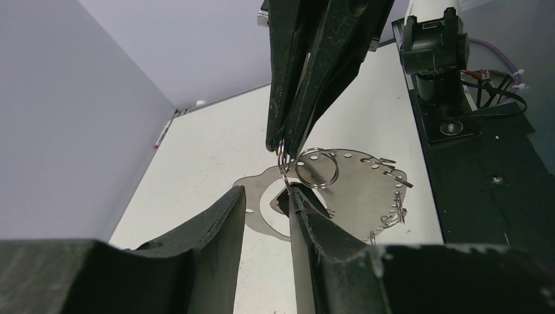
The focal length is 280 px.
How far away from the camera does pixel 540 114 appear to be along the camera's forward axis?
0.389 m

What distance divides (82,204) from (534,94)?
0.916 m

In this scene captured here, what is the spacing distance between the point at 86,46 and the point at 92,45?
19 millimetres

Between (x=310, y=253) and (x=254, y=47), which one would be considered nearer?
(x=310, y=253)

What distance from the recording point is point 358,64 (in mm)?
174

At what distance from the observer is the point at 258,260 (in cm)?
45.4

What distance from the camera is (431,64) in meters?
0.389

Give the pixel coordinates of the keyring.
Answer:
(337,171)

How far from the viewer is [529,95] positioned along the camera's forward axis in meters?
0.414

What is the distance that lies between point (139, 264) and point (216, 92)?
942mm

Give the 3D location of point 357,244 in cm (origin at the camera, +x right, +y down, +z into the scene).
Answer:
(2.1, 2.2, 7.3)

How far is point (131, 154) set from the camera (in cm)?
83.5

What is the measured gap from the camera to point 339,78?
168 millimetres

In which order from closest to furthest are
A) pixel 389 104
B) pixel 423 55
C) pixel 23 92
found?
1. pixel 423 55
2. pixel 389 104
3. pixel 23 92

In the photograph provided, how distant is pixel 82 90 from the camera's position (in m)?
0.727

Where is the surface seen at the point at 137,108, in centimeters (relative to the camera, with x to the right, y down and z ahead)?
(-43.2, -16.4, 88.1)

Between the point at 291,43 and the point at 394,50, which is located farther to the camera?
the point at 394,50

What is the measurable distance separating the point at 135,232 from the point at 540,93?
798 millimetres
